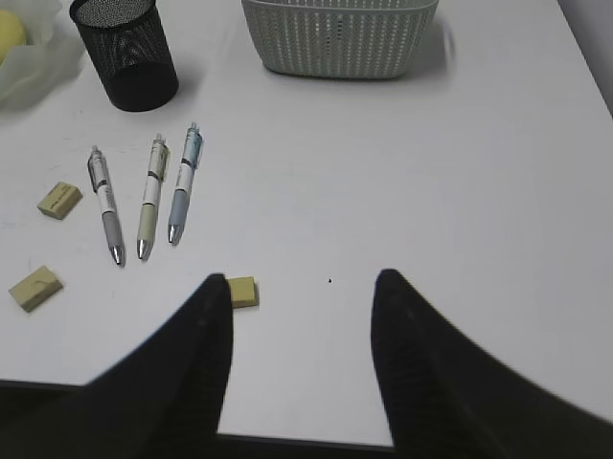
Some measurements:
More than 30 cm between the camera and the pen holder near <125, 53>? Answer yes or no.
Yes
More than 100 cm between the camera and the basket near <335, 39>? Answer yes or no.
No
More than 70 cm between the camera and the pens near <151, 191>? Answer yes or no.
No
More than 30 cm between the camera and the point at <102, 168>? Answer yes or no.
Yes
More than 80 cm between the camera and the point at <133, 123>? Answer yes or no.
No
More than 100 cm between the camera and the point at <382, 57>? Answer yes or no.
No
